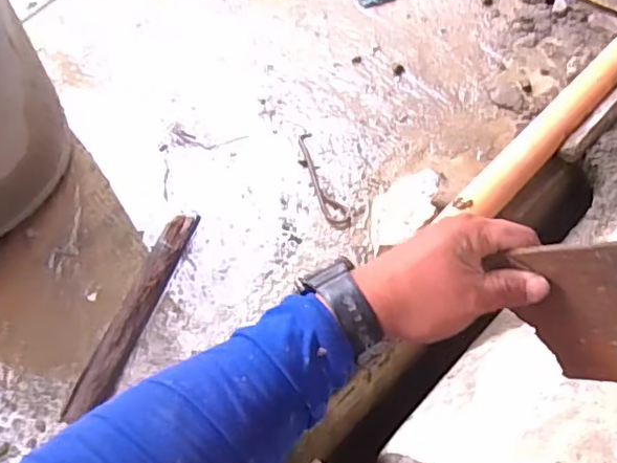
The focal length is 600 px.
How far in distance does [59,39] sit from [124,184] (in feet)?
2.17

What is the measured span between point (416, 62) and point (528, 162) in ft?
1.55

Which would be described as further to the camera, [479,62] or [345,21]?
[345,21]

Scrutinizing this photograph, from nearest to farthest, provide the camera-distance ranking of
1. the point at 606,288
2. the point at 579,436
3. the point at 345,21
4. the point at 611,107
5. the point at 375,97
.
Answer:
the point at 606,288 → the point at 579,436 → the point at 611,107 → the point at 375,97 → the point at 345,21

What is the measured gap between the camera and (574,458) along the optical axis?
77.7 cm

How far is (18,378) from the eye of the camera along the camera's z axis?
1126 mm

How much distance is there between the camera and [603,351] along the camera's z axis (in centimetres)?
41.1

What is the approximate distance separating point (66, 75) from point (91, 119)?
0.20 m

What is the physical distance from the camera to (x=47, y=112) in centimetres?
133.6

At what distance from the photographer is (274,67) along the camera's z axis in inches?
61.86

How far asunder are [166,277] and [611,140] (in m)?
0.99

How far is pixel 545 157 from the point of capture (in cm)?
124.7

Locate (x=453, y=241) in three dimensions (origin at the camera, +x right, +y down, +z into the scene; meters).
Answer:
(0.095, 0.006, 0.383)

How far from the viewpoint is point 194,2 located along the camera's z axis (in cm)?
184.4

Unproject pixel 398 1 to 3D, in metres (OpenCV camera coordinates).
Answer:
(0.266, -0.672, 1.716)

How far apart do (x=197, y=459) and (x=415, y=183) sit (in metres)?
0.97

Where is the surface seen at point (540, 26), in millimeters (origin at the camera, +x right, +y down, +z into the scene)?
(636, -564, 1559)

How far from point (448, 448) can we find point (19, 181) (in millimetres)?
993

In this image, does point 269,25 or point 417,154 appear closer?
point 417,154

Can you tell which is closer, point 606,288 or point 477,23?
point 606,288

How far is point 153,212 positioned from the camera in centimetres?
134.4

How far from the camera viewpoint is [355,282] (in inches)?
15.28

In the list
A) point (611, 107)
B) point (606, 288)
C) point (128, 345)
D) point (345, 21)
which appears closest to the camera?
point (606, 288)
